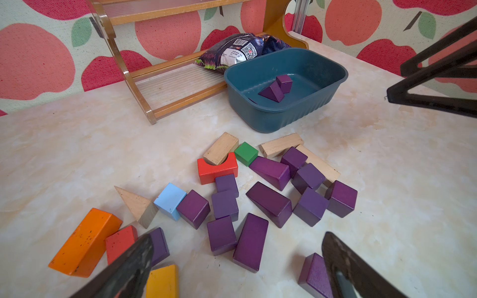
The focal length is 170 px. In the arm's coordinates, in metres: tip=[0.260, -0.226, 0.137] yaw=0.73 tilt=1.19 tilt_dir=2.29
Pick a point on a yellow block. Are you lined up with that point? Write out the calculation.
Yellow block: pixel (163, 281)
Spot straight below the gripper: (234, 271)
Gap right in the image ≈ -0.073 m
Gap up in the image ≈ -0.010 m
Image right, in the arm's axes = (cos(yaw), sin(yaw)) = (cos(0.73), sin(0.73)) = (0.745, 0.667)
Image up, in the arm's axes = (-sin(yaw), cos(yaw)) = (-0.667, 0.745)
Move = gap right × image right + gap up × image up = -0.073 × (0.745, 0.667) + (-0.010) × (-0.667, 0.745) = (-0.048, -0.056) m
New position = tip + move = (0.260, -0.226) + (-0.048, -0.056) = (0.212, -0.282) m
Length of the move = √((-0.048)² + (-0.056)²) = 0.074 m
Lined up (within 0.02 m)? 0.074 ≥ 0.02, so no
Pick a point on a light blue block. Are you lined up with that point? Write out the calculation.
Light blue block: pixel (171, 197)
Spot straight below the gripper: (234, 271)
Gap right in the image ≈ -0.080 m
Gap up in the image ≈ 0.071 m
Image right, in the arm's axes = (cos(yaw), sin(yaw)) = (cos(0.73), sin(0.73)) = (0.745, 0.667)
Image up, in the arm's axes = (-sin(yaw), cos(yaw)) = (-0.667, 0.745)
Move = gap right × image right + gap up × image up = -0.080 × (0.745, 0.667) + 0.071 × (-0.667, 0.745) = (-0.107, 0.000) m
New position = tip + move = (0.260, -0.226) + (-0.107, 0.000) = (0.153, -0.226) m
Length of the move = √((-0.107)² + 0.000²) = 0.107 m
Lined up (within 0.02 m)? 0.107 ≥ 0.02, so no
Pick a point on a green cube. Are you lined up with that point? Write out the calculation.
Green cube: pixel (246, 152)
Spot straight below the gripper: (234, 271)
Gap right in the image ≈ 0.019 m
Gap up in the image ≈ 0.149 m
Image right, in the arm's axes = (cos(yaw), sin(yaw)) = (cos(0.73), sin(0.73)) = (0.745, 0.667)
Image up, in the arm's axes = (-sin(yaw), cos(yaw)) = (-0.667, 0.745)
Move = gap right × image right + gap up × image up = 0.019 × (0.745, 0.667) + 0.149 × (-0.667, 0.745) = (-0.085, 0.124) m
New position = tip + move = (0.260, -0.226) + (-0.085, 0.124) = (0.175, -0.102) m
Length of the move = √((-0.085)² + 0.124²) = 0.150 m
Lined up (within 0.02 m)? 0.150 ≥ 0.02, so no
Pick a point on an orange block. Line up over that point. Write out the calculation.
Orange block: pixel (75, 261)
Spot straight below the gripper: (234, 271)
Gap right in the image ≈ -0.163 m
Gap up in the image ≈ 0.005 m
Image right, in the arm's axes = (cos(yaw), sin(yaw)) = (cos(0.73), sin(0.73)) = (0.745, 0.667)
Image up, in the arm's axes = (-sin(yaw), cos(yaw)) = (-0.667, 0.745)
Move = gap right × image right + gap up × image up = -0.163 × (0.745, 0.667) + 0.005 × (-0.667, 0.745) = (-0.125, -0.105) m
New position = tip + move = (0.260, -0.226) + (-0.125, -0.105) = (0.135, -0.331) m
Length of the move = √((-0.125)² + (-0.105)²) = 0.163 m
Already lined up (within 0.02 m)? 0.163 ≥ 0.02, so no
